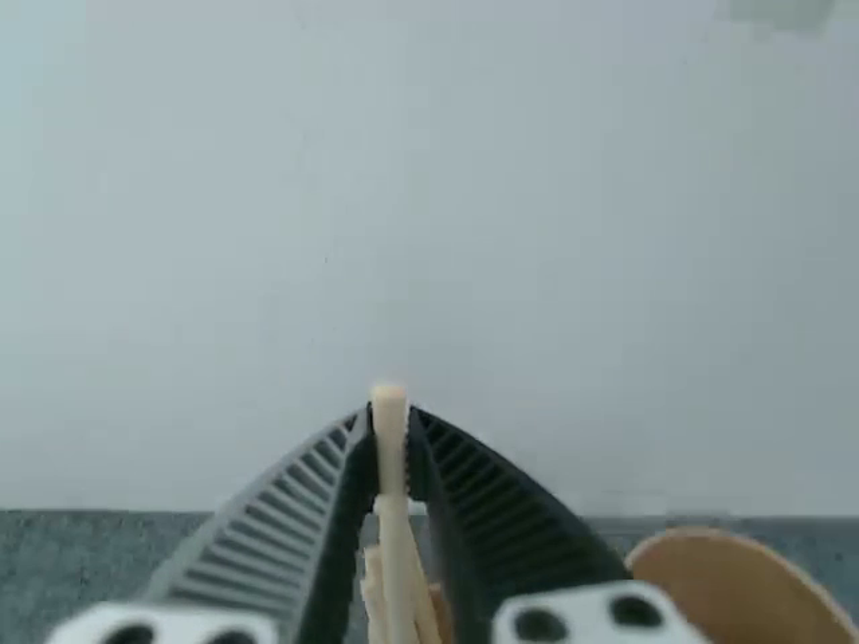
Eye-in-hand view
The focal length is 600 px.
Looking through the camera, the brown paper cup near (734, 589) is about 210 mm away.
